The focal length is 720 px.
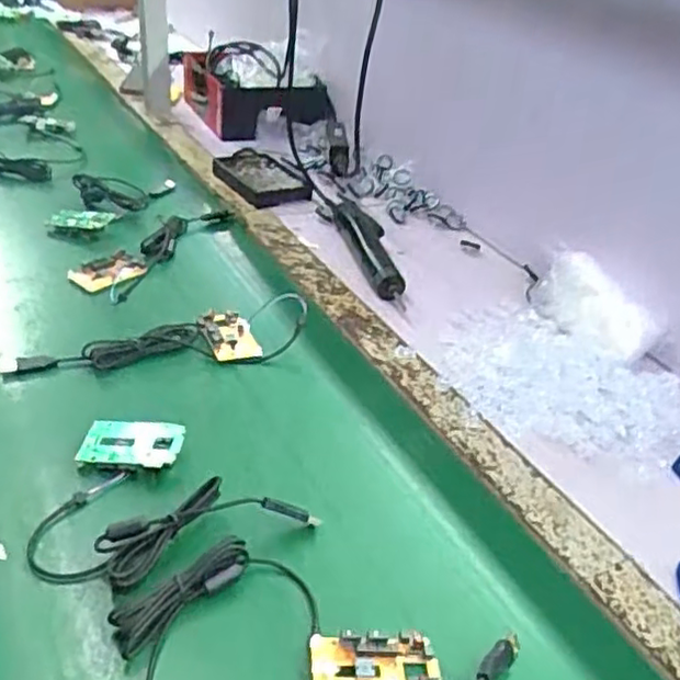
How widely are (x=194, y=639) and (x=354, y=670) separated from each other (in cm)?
10.0

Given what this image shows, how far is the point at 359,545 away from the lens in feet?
1.75

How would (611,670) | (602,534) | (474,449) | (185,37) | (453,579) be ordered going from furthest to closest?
1. (185,37)
2. (474,449)
3. (602,534)
4. (453,579)
5. (611,670)

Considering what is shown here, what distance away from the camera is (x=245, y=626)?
455 mm

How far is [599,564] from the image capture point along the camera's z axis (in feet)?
1.74

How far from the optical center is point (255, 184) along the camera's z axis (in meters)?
1.06

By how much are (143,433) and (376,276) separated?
0.35 metres

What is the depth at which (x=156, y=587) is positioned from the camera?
466mm

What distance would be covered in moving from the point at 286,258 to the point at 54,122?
64.9 cm

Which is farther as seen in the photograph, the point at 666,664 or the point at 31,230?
the point at 31,230

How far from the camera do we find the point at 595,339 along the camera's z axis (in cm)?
75.8

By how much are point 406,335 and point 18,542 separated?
431 mm

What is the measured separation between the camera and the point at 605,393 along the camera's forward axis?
702 millimetres

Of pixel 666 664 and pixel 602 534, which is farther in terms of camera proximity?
pixel 602 534

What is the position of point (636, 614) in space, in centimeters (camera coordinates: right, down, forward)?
(20.5, 18.9, 49.6)

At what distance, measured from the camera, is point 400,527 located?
54.1cm

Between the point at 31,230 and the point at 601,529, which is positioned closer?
the point at 601,529

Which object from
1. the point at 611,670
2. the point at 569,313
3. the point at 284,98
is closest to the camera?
the point at 611,670

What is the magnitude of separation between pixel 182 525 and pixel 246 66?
1.14m

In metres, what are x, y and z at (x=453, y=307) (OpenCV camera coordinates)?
(0.133, -0.038, 0.841)

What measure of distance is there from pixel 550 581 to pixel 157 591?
270mm

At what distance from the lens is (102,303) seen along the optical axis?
774 millimetres

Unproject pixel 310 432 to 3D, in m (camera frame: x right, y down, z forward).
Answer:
(-0.025, 0.081, 0.631)
